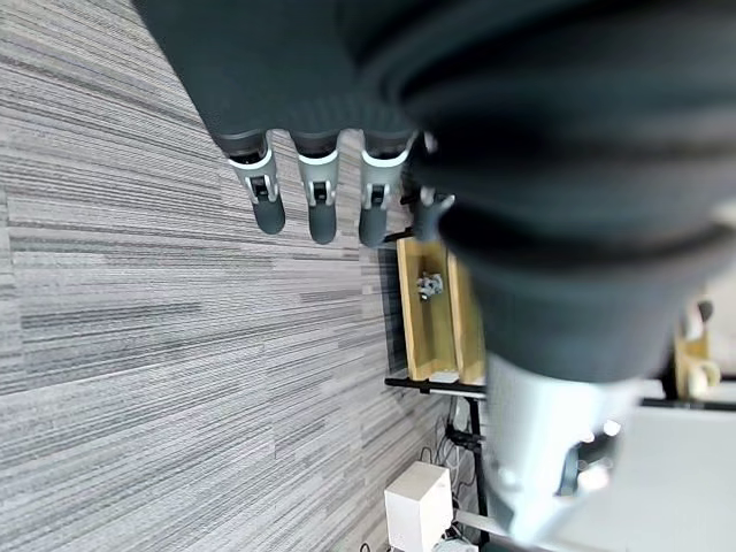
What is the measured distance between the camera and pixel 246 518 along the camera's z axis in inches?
31.56

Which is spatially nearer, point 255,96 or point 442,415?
point 255,96

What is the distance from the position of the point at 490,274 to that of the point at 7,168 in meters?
0.720

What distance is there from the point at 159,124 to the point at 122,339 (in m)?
0.408

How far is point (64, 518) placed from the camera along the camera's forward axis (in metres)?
0.535

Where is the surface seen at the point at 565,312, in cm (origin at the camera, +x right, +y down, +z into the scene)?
(3.3, 0.3, 6.2)

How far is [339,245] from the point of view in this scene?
3.696ft

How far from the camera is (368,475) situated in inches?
46.62

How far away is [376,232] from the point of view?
155 millimetres

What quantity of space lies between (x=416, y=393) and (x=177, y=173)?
1.162 metres

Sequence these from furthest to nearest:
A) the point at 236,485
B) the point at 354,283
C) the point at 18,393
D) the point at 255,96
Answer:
the point at 354,283, the point at 236,485, the point at 18,393, the point at 255,96

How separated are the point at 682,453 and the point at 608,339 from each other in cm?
205.8

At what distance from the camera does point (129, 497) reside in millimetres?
612

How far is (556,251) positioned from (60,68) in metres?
0.806

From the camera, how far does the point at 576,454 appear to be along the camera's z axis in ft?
0.299

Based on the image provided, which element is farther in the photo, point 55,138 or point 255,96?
point 55,138

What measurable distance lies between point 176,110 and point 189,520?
802 mm

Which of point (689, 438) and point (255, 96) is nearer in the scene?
point (255, 96)

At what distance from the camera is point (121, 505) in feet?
1.968

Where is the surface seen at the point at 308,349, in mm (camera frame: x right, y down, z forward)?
(-183, 143, 988)

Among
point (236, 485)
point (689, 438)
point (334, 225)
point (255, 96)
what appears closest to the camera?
point (255, 96)

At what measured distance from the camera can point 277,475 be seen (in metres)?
0.879

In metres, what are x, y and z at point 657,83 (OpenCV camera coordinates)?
(0.033, -0.025, 0.042)
